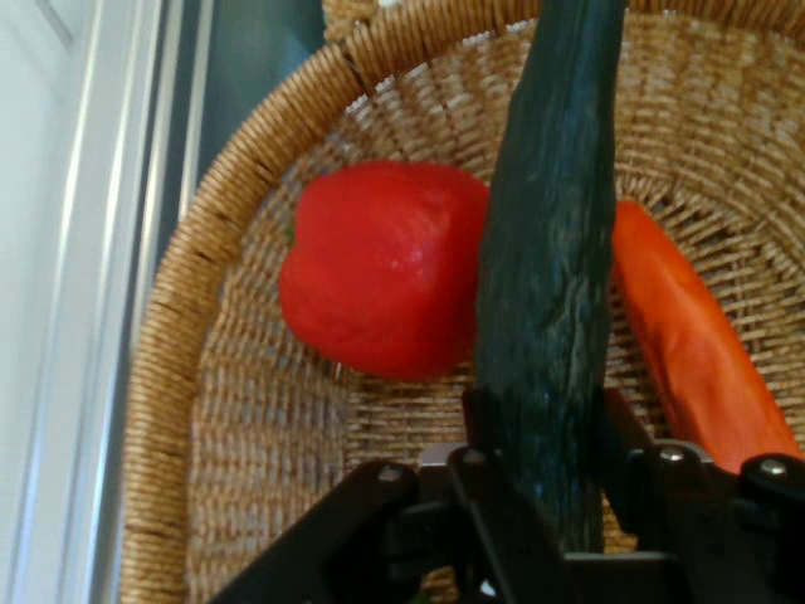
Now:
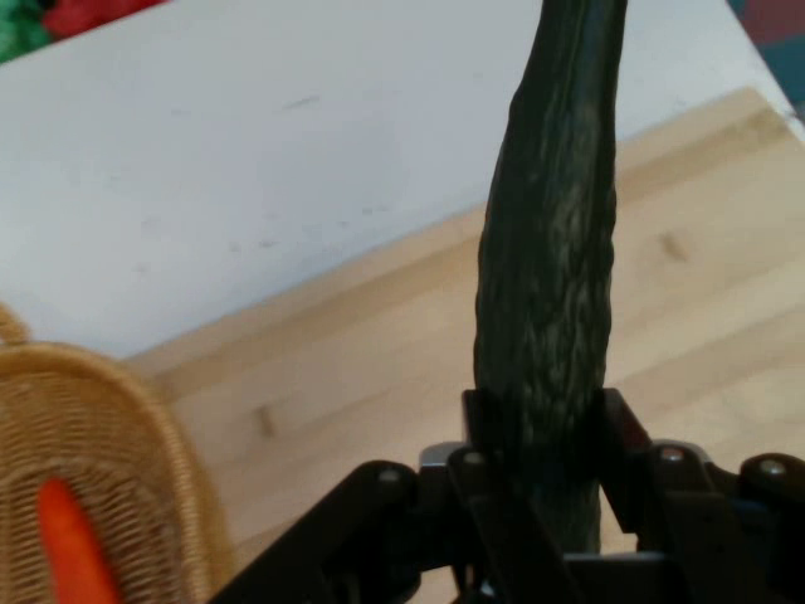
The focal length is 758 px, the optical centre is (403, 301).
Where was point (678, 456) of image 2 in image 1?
on the gripper
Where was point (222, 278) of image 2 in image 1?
out of view
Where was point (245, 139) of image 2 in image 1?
out of view
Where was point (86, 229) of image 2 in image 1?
out of view
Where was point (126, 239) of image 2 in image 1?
out of view
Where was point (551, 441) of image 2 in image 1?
moved
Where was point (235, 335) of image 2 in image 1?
out of view
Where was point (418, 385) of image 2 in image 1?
out of view
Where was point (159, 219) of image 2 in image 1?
out of view
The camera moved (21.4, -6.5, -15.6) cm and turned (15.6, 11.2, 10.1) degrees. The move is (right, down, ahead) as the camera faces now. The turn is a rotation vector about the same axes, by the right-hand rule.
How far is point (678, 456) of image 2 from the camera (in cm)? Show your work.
Match in image 1: it moves with the camera, so can't triangulate
Depth ~ 13.6 cm
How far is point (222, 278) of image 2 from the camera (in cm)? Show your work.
Match in image 1: out of view, so can't triangulate
Depth ~ 50.0 cm
